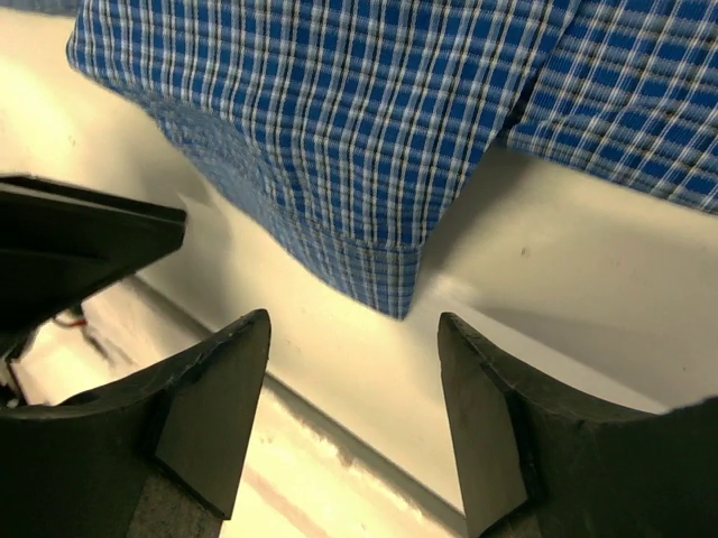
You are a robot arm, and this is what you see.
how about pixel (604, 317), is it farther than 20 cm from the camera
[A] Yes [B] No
B
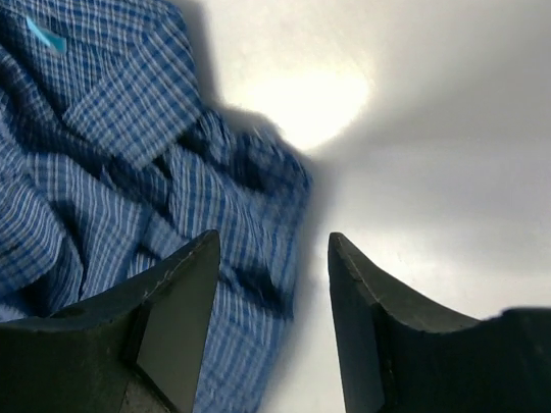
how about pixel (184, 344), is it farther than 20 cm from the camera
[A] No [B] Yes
A
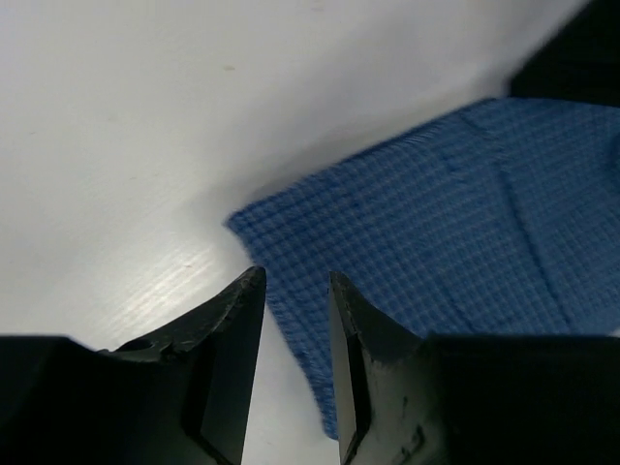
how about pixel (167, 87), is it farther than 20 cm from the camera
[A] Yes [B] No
A
